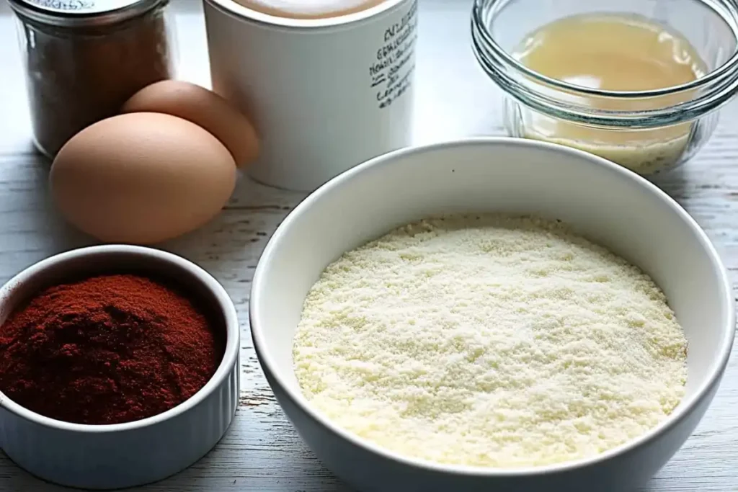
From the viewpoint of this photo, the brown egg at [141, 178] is 50.6 cm away.
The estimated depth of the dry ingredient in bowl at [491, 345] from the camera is 44.9 cm.
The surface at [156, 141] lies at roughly 51.1 cm from the camera.
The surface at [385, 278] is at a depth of 48.2 cm.
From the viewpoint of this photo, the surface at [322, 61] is 52.0 cm away.
